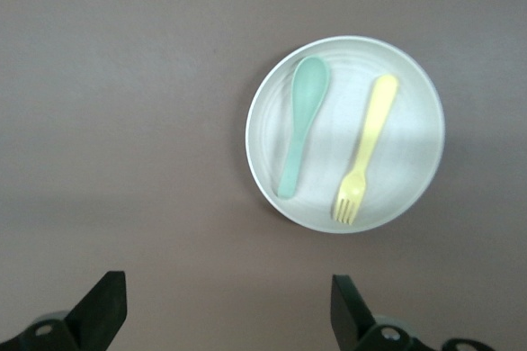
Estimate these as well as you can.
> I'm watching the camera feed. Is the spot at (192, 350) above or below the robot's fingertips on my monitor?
In the image, the spot at (192, 350) is below the robot's fingertips.
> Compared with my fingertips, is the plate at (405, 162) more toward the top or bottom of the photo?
The plate at (405, 162) is nearer the top of the photo than the fingertips.
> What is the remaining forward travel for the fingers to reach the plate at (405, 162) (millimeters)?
The plate at (405, 162) is 219 millimeters ahead.
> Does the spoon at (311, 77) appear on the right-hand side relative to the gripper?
Yes.
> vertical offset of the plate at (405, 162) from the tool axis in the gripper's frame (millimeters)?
Go 43 millimeters up.
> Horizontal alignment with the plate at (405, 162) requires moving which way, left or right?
The answer is right.
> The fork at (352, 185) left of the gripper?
No.
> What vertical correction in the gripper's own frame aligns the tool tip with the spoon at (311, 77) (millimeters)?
Go 131 millimeters up.
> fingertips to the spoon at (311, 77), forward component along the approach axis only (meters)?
Something like 0.202 meters.
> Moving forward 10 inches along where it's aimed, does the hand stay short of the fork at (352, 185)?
No.
